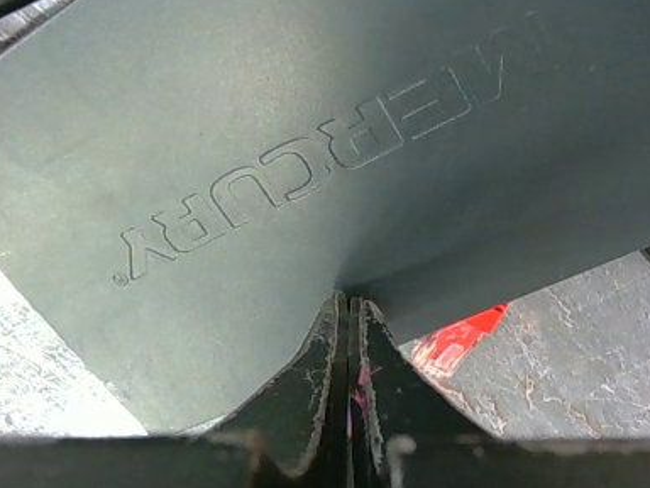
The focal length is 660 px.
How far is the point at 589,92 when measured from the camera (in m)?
0.119

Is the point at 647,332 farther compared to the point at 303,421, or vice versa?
the point at 647,332

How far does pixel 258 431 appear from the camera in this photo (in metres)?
0.080

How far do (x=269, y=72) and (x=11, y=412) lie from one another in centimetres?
15.7

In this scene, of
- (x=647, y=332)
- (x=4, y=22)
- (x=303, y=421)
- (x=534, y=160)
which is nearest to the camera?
(x=303, y=421)

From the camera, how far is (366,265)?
0.474ft

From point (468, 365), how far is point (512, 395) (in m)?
0.017

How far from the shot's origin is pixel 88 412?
216mm

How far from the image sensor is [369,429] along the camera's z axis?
81 mm

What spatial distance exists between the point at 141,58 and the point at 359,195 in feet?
0.166

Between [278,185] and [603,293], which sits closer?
[278,185]

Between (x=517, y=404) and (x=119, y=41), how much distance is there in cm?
14.8

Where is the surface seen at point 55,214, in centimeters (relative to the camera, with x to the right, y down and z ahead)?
(-6.0, -0.7, 15.0)

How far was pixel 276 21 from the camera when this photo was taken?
122 millimetres

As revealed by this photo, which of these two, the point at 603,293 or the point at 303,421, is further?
the point at 603,293

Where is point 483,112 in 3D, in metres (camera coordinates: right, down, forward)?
(0.030, -0.025, 0.124)

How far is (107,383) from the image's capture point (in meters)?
0.174

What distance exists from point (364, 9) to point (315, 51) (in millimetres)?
12

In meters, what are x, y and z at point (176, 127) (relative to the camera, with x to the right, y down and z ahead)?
(-0.030, -0.024, 0.135)

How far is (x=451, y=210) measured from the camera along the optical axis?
13.5cm

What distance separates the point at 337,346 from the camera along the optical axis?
0.115 m

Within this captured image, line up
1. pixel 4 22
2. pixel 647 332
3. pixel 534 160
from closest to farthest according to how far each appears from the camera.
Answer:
pixel 534 160 < pixel 4 22 < pixel 647 332

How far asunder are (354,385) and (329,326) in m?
0.029
